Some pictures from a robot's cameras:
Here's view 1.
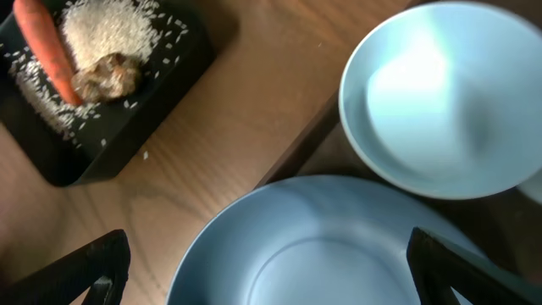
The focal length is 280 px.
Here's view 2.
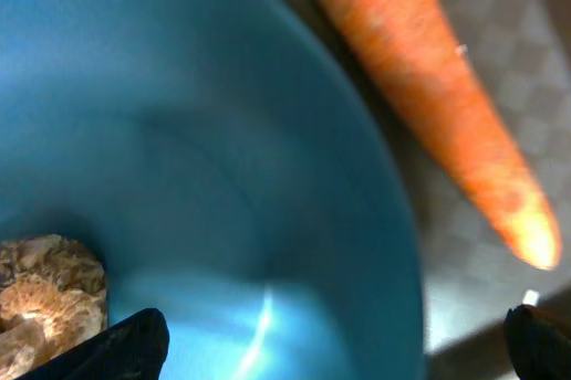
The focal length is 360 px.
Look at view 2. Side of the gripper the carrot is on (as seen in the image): right
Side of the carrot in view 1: left.
